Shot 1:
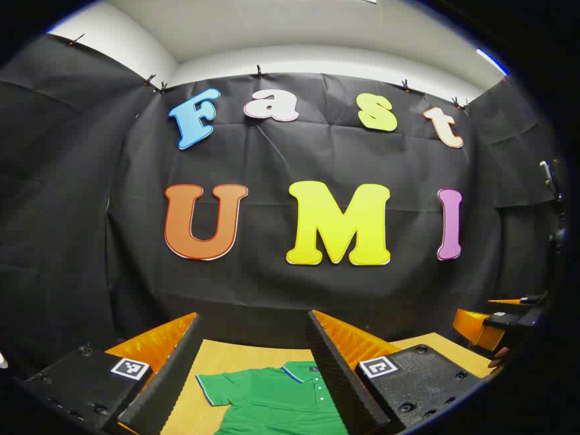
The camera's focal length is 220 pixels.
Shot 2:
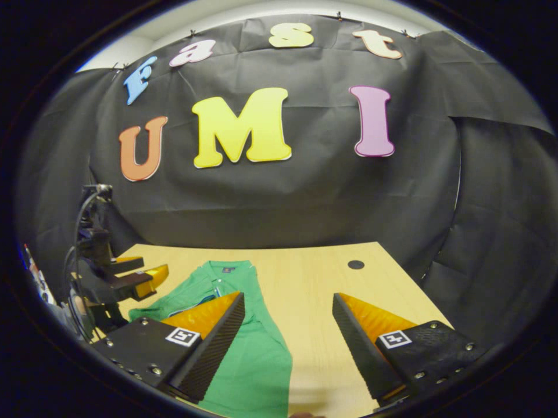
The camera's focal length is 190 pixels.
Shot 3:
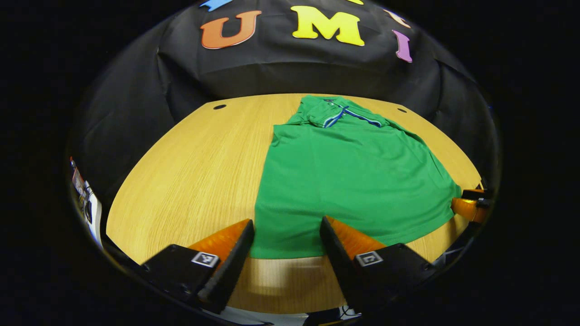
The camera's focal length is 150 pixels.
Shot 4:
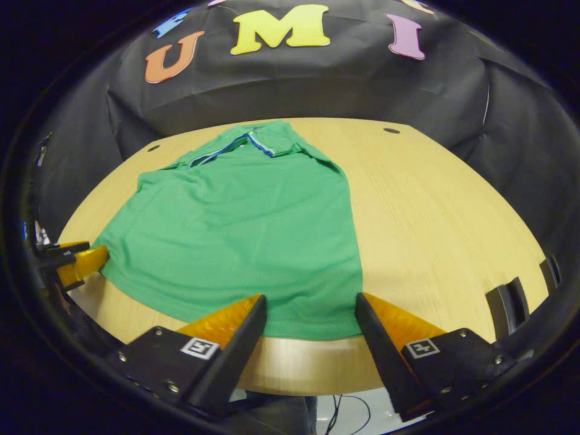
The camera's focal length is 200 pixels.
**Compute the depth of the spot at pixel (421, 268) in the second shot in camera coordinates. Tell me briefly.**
Approximately 66.1 centimeters.

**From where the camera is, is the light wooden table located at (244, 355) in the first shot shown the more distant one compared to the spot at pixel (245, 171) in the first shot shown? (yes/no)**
no

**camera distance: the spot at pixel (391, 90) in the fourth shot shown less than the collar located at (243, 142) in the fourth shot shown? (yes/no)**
no

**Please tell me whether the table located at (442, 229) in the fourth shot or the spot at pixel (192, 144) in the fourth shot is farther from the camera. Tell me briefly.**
I'd go with the spot at pixel (192, 144) in the fourth shot.

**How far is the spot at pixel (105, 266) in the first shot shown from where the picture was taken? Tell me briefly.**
The spot at pixel (105, 266) in the first shot shown sits about 54.1 centimeters away.

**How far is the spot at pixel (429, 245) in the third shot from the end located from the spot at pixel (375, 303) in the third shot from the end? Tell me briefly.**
roughly 51.5 centimeters

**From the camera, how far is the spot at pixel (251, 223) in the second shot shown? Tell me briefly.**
65.9 centimeters, roughly.

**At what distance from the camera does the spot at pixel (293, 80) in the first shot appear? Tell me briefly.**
83.8 centimeters, roughly.

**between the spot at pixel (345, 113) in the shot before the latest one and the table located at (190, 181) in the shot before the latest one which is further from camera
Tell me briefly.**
The spot at pixel (345, 113) in the shot before the latest one.

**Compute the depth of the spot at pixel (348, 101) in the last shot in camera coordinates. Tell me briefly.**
Somewhere near 55.3 centimeters.

